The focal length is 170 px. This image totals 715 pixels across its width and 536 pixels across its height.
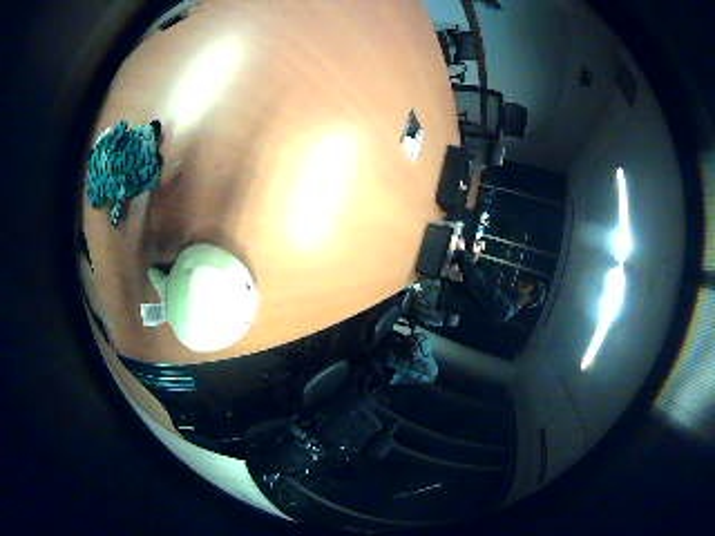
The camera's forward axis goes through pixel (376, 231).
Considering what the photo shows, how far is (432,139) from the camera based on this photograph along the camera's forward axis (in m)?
0.75

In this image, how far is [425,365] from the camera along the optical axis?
1336mm

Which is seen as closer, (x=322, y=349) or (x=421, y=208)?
(x=421, y=208)

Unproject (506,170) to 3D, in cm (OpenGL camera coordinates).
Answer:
(379.4, 165.6, -396.1)

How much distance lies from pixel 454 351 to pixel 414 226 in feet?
11.46

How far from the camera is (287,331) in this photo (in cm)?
32.9

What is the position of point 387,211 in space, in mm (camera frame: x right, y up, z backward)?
(38, 56, -574)

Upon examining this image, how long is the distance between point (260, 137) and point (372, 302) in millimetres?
674

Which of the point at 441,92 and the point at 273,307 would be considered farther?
the point at 441,92

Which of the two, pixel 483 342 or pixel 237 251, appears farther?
pixel 483 342

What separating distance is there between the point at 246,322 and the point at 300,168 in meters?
0.25

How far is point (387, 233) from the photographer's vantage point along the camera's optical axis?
24.45 inches

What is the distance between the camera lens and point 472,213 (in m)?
1.43

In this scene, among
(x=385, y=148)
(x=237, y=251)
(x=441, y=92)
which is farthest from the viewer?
(x=441, y=92)

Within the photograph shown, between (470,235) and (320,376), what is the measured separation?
1.68 m

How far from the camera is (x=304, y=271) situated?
34.4 centimetres

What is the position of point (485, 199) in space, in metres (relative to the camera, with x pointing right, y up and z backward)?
(3.261, 0.819, -4.397)

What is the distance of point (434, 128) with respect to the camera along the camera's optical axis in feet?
2.43

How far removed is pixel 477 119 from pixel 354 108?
353.1cm

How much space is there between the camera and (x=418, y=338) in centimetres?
163.4

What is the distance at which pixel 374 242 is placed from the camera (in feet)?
1.83

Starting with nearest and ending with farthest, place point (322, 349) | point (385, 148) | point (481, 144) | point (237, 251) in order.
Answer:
point (237, 251) < point (385, 148) < point (322, 349) < point (481, 144)

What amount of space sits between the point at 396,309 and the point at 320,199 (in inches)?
72.62
